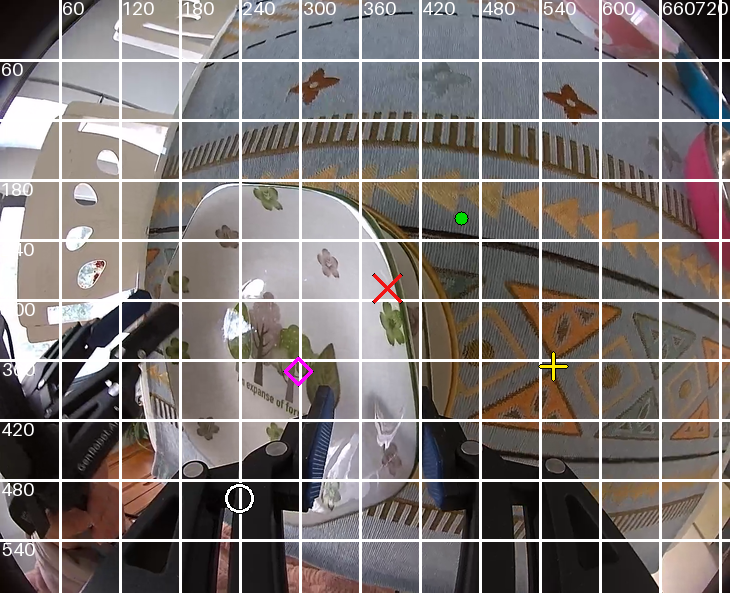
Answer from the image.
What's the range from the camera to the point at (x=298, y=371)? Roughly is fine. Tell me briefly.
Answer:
Somewhere near 14 centimeters.
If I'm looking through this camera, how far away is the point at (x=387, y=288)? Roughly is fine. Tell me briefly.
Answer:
9 centimeters.
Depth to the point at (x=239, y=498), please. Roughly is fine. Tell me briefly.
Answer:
5 centimeters from the camera.
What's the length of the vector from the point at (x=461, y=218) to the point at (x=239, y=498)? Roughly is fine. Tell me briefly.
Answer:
They're about 16 centimeters apart.
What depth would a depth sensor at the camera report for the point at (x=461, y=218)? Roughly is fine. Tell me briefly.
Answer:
Estimated at 15 centimeters.
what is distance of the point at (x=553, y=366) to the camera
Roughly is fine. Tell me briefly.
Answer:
Estimated at 14 centimeters.
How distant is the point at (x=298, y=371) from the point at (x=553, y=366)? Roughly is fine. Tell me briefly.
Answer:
Roughly 15 centimeters.
